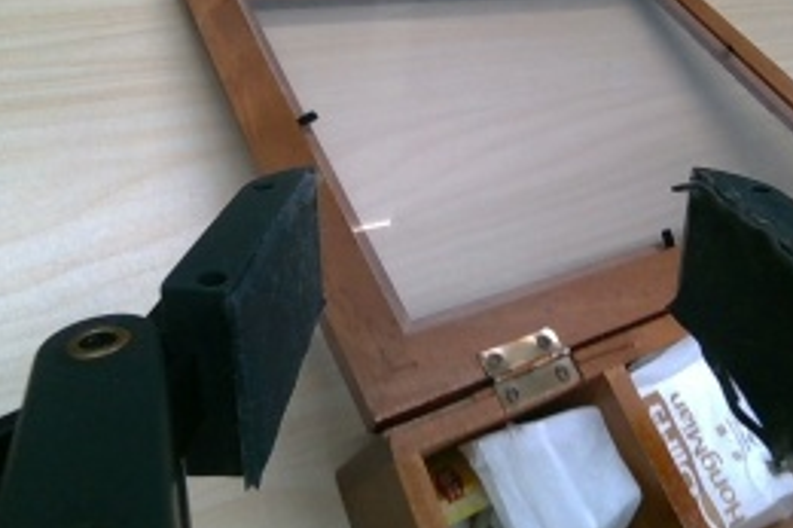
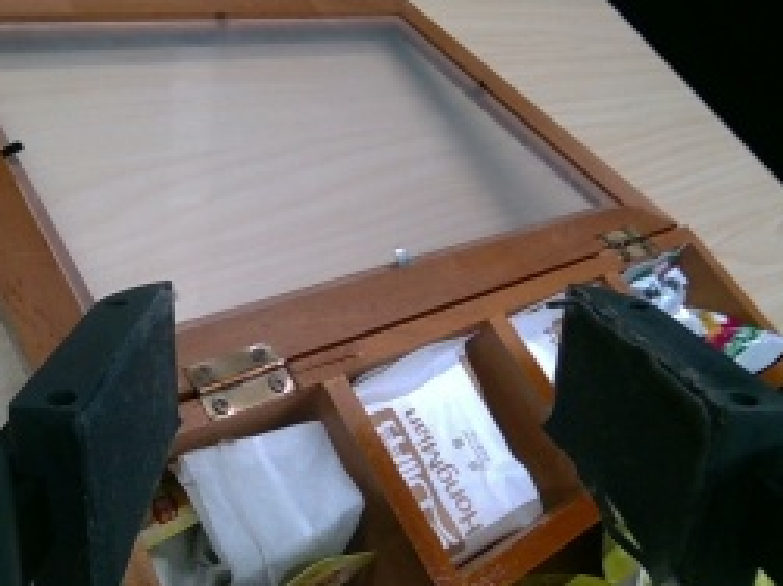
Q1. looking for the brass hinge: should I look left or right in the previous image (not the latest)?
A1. right

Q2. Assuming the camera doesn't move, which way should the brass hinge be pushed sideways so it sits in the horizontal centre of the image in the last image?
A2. right

